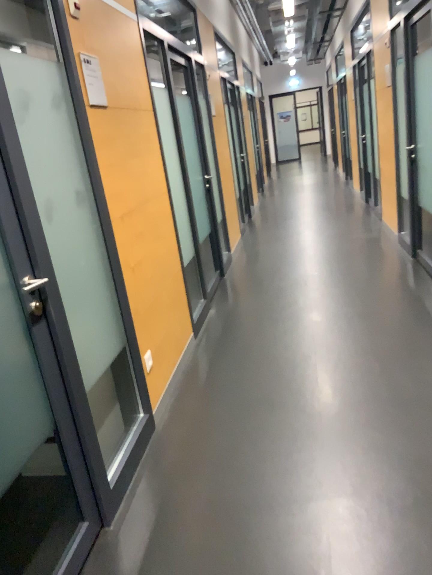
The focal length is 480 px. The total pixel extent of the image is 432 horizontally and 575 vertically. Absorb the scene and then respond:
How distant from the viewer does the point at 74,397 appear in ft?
5.54

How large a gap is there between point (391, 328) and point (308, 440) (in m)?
1.29

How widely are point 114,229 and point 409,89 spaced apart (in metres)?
3.35

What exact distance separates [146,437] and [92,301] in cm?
80

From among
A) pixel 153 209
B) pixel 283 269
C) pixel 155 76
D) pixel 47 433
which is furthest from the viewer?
pixel 283 269

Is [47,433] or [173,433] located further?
[173,433]

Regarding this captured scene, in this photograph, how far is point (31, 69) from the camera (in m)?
1.68

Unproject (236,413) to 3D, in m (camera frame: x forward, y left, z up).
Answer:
(2.50, -0.11, -0.69)

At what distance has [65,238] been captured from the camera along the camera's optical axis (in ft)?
5.83

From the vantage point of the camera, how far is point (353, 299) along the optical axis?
3781mm

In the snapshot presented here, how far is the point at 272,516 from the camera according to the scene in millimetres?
1793

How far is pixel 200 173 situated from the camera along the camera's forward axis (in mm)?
4258

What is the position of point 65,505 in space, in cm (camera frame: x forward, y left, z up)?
(204, 63, -95)

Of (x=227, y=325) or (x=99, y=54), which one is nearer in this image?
(x=99, y=54)

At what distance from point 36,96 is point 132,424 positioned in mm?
1568

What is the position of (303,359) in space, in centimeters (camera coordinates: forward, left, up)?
(295, -54, -48)

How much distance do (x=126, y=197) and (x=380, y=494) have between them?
1.68 meters

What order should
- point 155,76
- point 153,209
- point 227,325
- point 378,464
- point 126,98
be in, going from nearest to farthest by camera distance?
point 378,464, point 126,98, point 153,209, point 155,76, point 227,325

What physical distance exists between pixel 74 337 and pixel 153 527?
31.0 inches

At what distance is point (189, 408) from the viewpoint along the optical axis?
2613mm

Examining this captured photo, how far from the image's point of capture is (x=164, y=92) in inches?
129

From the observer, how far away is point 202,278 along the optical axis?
3895 millimetres
